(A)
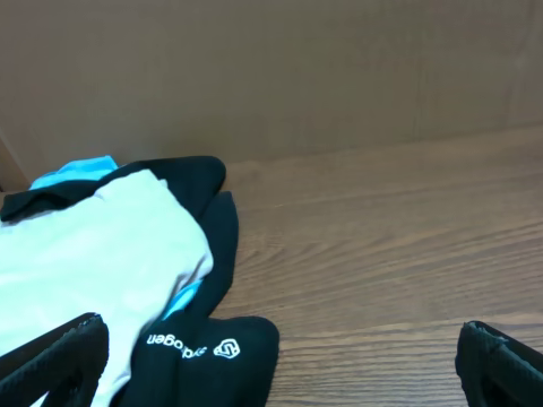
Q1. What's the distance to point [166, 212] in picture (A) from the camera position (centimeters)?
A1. around 43.5 centimetres

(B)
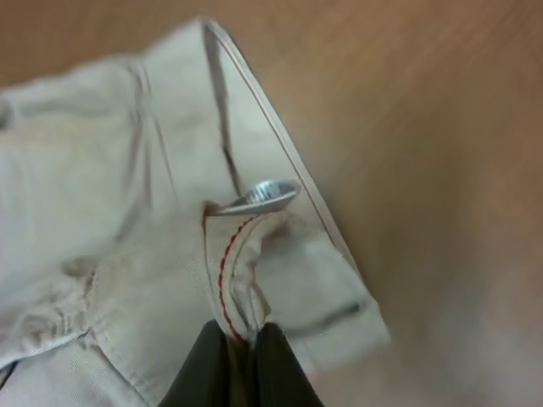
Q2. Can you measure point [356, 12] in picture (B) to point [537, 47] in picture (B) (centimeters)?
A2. around 10.4 centimetres

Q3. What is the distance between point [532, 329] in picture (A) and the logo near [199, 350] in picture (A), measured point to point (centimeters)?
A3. around 24.8 centimetres

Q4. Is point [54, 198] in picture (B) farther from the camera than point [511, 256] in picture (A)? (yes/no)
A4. no

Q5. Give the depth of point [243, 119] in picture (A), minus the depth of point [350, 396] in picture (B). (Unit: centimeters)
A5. 32.5 centimetres

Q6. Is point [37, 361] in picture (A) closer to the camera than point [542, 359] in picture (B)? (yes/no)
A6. yes

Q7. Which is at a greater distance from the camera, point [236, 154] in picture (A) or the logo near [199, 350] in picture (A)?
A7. point [236, 154] in picture (A)

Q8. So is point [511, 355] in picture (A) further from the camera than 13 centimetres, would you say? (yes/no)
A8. no

